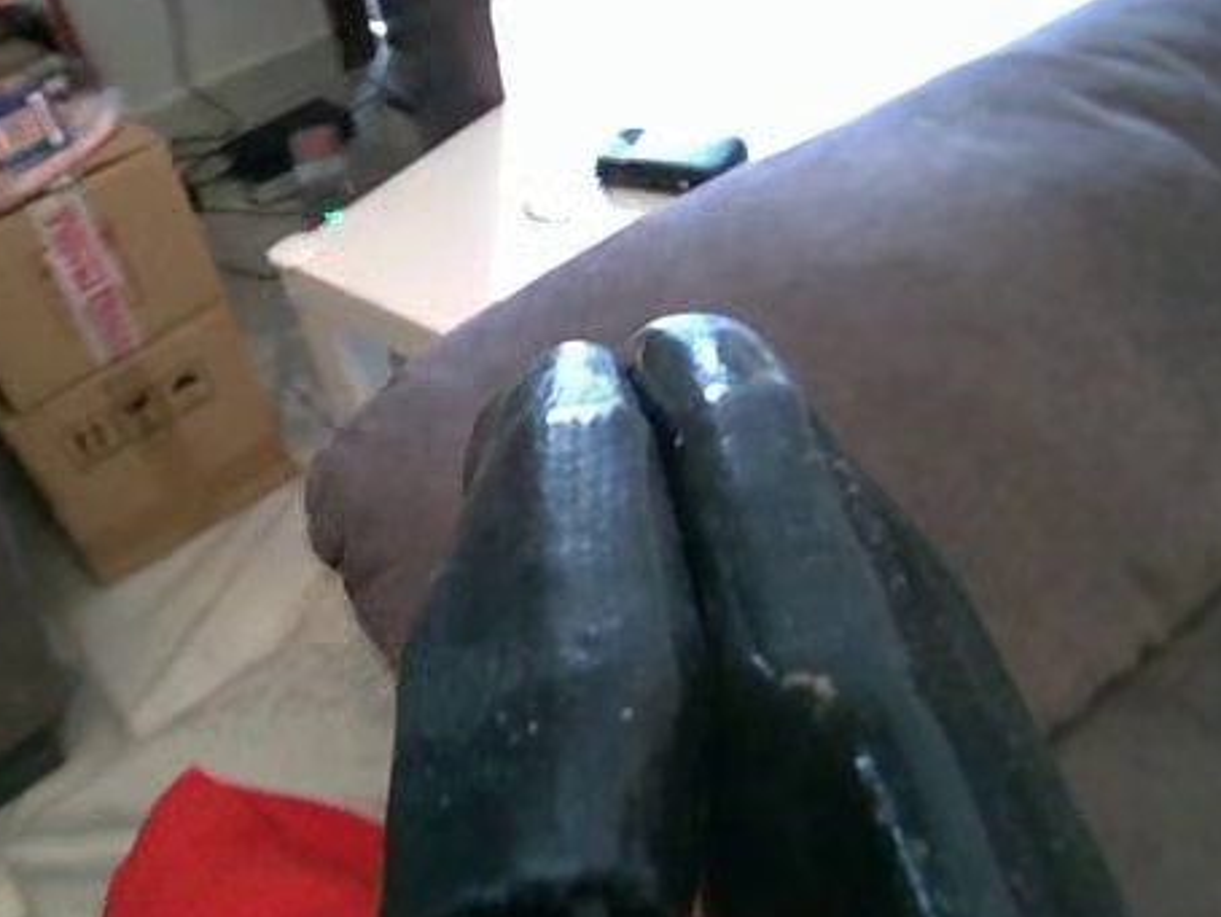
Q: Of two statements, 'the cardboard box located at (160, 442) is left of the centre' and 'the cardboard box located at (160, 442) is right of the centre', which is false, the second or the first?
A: the second
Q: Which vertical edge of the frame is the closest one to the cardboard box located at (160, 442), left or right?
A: left
